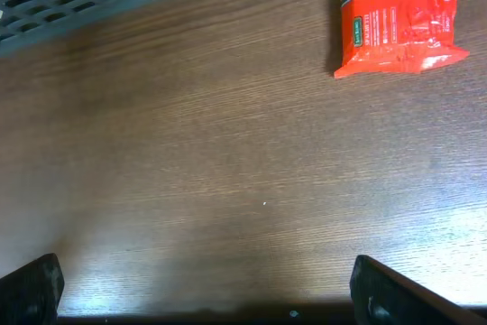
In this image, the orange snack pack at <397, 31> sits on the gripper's right.
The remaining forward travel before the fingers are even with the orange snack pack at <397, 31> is 19.0 cm.
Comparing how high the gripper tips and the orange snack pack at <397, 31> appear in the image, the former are lower.
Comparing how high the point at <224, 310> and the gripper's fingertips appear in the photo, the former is lower.
